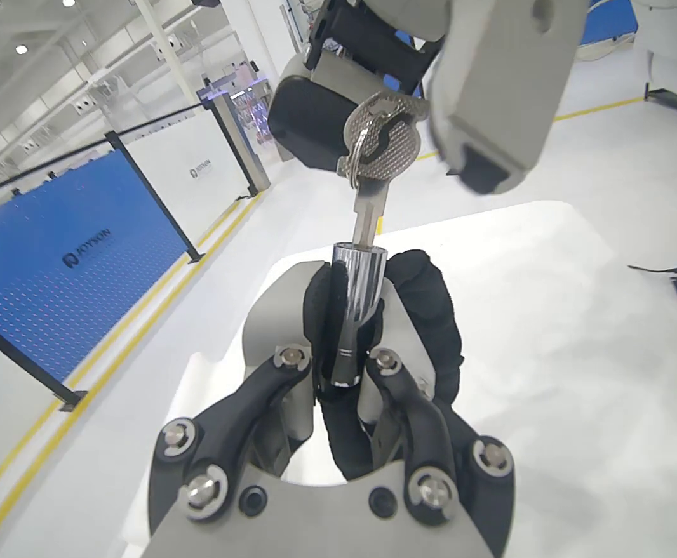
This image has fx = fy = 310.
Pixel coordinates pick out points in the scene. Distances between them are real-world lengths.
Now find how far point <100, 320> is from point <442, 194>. approximately 247.4 centimeters
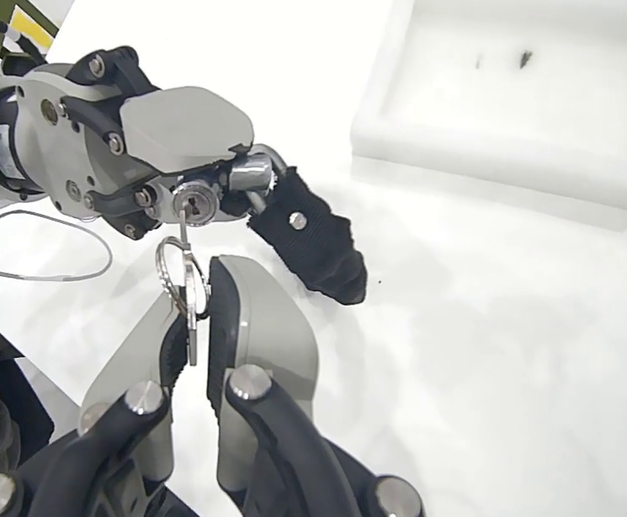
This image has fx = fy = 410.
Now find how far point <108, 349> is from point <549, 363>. approximately 44.4 centimeters
